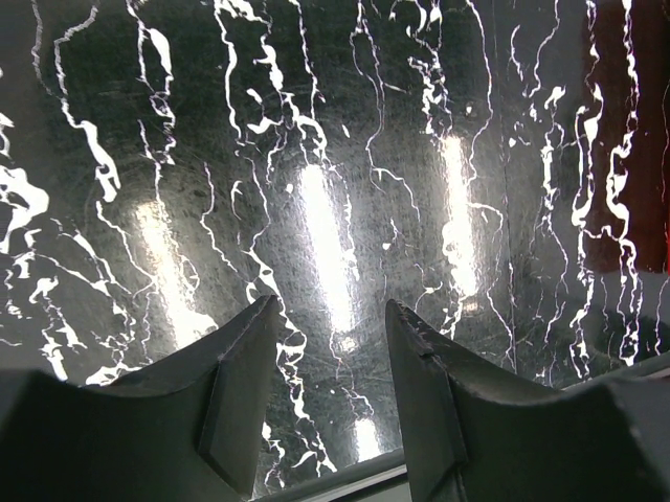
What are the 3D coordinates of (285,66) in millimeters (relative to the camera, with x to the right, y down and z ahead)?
(-36, -131, 282)

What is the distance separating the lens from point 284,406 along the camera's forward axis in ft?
1.120

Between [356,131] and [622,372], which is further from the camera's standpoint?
[622,372]

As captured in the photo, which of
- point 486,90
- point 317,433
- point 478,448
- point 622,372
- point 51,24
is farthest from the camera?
point 622,372

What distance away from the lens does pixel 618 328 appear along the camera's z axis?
41.5cm

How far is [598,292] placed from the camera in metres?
0.397

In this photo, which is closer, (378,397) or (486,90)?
(486,90)

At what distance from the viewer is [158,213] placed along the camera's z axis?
28.3 cm

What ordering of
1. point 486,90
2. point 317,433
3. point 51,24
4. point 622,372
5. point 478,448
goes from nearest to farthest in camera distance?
point 478,448, point 51,24, point 486,90, point 317,433, point 622,372

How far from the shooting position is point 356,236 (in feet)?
1.059

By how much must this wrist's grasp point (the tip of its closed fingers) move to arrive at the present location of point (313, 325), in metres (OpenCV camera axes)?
(-0.017, 0.038, 0.182)

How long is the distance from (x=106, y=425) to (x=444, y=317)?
13.31 inches

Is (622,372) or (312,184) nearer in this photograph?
(312,184)

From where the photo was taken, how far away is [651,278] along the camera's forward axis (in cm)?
41.0

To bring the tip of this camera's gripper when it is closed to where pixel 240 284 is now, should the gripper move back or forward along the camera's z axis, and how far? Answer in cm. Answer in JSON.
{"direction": "forward", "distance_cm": 16.0}

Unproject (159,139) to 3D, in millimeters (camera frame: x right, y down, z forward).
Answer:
(-119, -78, 273)

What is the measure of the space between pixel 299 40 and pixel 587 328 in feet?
1.235

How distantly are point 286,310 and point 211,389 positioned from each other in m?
0.250

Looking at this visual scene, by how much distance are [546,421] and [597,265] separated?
1.360ft

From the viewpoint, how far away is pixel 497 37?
31.4 centimetres

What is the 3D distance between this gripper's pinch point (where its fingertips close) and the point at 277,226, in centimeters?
16.7

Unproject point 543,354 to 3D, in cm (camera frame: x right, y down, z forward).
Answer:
(20.4, 9.8, 39.8)

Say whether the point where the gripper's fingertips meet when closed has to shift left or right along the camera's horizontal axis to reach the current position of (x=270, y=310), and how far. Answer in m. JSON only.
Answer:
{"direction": "left", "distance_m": 0.020}

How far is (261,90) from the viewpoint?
28.1cm

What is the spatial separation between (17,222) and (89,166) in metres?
0.059

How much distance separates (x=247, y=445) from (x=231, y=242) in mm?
212

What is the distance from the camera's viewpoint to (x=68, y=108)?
256 mm
